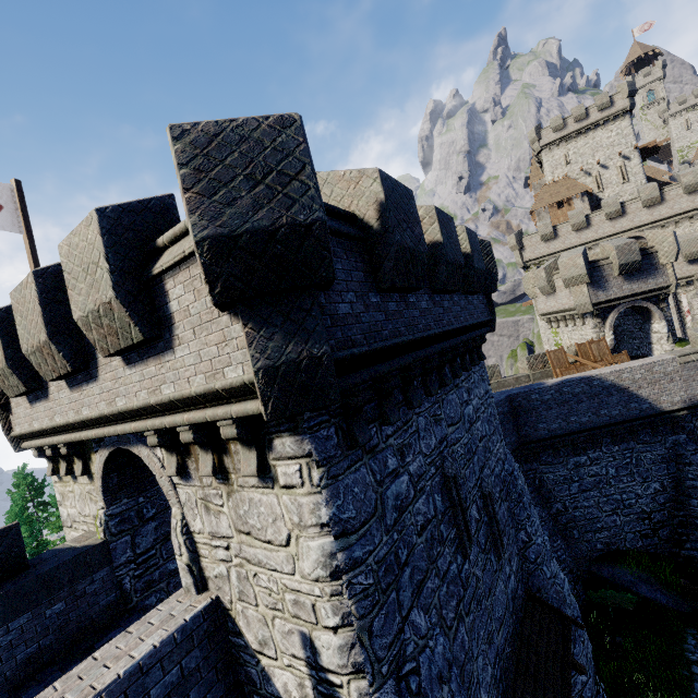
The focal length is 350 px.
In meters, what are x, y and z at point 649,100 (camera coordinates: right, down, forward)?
(68.18, -56.30, 79.19)

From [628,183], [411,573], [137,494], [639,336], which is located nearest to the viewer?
[411,573]

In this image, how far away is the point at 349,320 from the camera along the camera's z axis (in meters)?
4.68

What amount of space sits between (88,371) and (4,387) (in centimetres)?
359

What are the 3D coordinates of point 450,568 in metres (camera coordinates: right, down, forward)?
(1.98, 4.27, 6.78)

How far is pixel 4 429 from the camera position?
30.5 feet

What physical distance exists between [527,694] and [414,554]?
540 centimetres

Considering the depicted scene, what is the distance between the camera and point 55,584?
22.5 feet

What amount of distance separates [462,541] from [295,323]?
6.32 metres

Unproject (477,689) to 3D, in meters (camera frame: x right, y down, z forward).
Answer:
(2.44, 6.49, 6.64)

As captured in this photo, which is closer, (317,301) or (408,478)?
(317,301)

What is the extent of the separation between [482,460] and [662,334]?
19884 mm

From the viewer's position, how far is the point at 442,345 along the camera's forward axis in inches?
306

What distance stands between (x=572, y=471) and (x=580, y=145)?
47903mm

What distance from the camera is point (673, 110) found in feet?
246

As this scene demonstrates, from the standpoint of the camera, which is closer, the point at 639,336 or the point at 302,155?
the point at 302,155

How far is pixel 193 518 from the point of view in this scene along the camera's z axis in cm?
595

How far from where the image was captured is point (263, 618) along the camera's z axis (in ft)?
17.2

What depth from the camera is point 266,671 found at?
537 cm

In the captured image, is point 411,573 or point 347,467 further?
point 411,573

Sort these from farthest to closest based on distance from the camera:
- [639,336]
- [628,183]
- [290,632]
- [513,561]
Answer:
1. [628,183]
2. [639,336]
3. [513,561]
4. [290,632]

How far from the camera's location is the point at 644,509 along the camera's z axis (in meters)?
17.8

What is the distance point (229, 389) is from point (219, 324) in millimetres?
802
